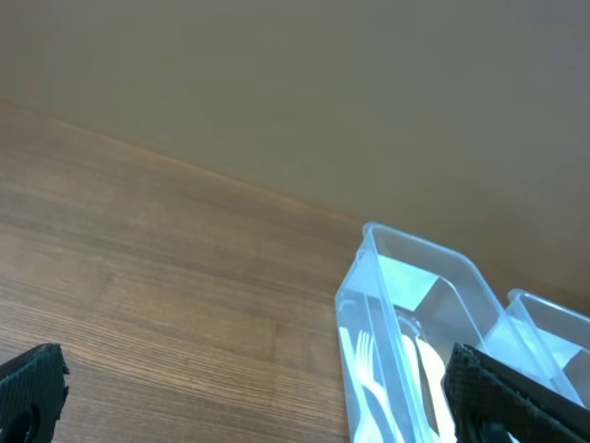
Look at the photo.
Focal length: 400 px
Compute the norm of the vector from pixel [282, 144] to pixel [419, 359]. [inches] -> Around 13.6 inches.
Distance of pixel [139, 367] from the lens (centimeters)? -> 29.7 centimeters or so.
